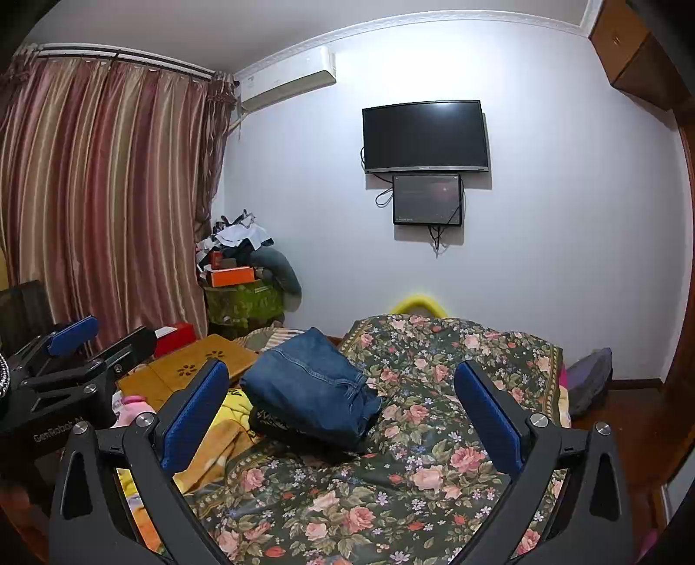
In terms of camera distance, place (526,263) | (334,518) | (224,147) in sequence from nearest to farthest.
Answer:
(334,518) < (526,263) < (224,147)

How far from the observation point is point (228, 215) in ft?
7.005

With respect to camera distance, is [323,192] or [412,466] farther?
[323,192]

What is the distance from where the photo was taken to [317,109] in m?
1.590

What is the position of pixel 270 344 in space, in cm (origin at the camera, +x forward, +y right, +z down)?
(119.4, -31.6, 26.1)

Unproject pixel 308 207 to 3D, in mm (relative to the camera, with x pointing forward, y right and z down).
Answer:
(1783, -213, -553)

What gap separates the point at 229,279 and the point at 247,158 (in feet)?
3.571

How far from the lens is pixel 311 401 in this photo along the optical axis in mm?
436

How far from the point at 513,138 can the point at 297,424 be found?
1.661 metres

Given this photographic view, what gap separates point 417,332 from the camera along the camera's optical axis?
856 mm

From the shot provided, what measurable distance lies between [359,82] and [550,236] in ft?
5.048

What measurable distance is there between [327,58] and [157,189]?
1.506m

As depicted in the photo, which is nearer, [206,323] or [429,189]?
[429,189]

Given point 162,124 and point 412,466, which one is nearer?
point 412,466

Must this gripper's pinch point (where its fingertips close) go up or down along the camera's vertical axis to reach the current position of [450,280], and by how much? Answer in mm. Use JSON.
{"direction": "up", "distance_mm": 81}

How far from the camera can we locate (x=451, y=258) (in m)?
1.438

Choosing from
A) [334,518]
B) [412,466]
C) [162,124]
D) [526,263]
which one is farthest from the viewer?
[162,124]

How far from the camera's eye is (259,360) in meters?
0.503

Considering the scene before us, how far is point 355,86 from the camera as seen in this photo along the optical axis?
1431 mm

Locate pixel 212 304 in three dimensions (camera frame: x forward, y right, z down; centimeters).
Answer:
(172.0, -88.5, 11.1)

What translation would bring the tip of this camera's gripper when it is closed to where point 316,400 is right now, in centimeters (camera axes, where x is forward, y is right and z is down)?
(31.6, -4.2, 16.2)

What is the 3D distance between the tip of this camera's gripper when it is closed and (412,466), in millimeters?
390

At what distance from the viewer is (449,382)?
67.9 centimetres

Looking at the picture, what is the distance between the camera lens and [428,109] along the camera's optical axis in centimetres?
122.4

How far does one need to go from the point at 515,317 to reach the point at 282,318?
1.648 meters

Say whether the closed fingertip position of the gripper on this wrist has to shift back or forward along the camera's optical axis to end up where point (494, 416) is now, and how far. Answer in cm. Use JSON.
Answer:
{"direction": "back", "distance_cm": 5.8}

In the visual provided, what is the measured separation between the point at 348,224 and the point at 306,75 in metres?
1.145
